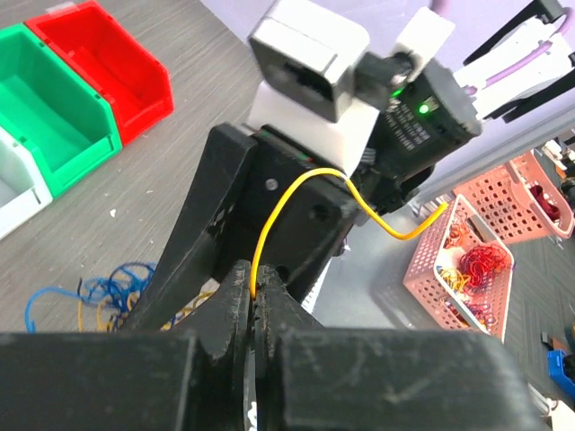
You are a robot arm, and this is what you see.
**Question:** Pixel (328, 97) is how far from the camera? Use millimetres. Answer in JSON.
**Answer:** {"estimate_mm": 153}

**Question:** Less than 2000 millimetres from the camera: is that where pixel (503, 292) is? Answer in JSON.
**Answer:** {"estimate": true}

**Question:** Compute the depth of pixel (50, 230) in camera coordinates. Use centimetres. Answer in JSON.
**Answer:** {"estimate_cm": 44}

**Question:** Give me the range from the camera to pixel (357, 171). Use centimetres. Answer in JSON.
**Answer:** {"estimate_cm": 24}

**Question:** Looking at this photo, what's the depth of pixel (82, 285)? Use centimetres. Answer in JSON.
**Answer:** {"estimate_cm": 44}

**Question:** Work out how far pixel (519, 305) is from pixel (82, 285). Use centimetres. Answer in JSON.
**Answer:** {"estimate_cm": 314}

